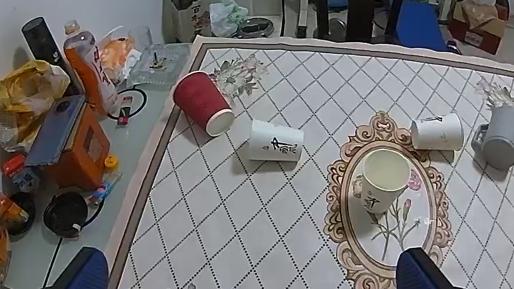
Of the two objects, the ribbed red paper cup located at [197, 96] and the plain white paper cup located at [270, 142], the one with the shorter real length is the plain white paper cup.
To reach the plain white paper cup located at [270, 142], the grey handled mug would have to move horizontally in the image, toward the left.
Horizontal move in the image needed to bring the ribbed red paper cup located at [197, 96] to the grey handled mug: right.
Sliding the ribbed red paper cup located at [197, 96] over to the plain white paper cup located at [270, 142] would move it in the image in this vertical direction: down.
